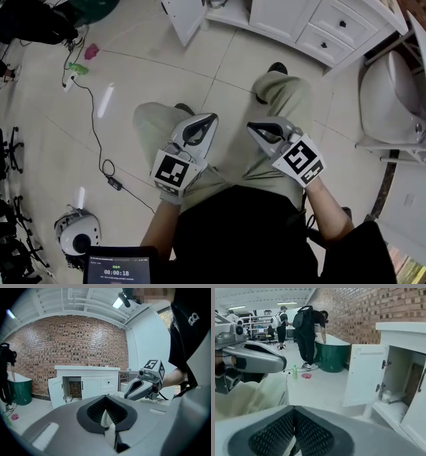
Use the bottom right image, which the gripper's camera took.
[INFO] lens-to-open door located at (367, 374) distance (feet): 2.3
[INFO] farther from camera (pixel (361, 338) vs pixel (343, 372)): pixel (343, 372)
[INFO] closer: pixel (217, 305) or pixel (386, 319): pixel (386, 319)
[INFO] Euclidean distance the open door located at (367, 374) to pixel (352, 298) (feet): 5.2
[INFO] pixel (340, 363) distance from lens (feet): 6.5
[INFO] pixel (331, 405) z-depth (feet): 3.8
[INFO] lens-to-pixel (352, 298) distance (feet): 5.2
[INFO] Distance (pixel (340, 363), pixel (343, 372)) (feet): 0.6
